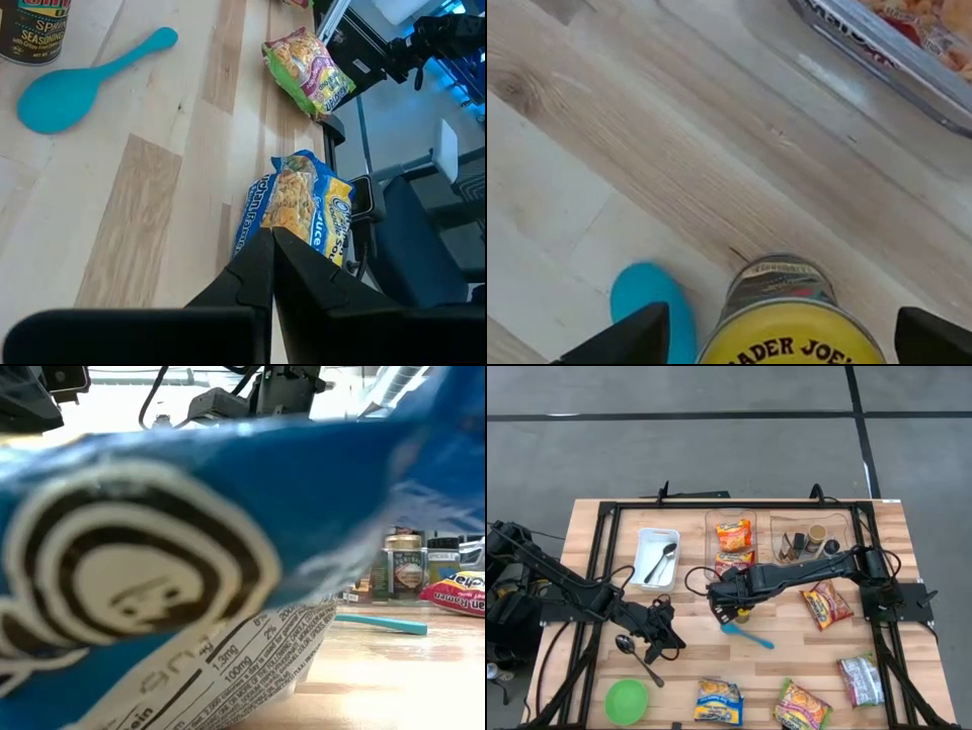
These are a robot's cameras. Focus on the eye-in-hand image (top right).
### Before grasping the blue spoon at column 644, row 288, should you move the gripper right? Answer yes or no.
No.

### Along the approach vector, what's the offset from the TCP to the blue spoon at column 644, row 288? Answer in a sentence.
The blue spoon at column 644, row 288 lies ahead of the gripper tips, along the gripper axis, by 92 millimetres.

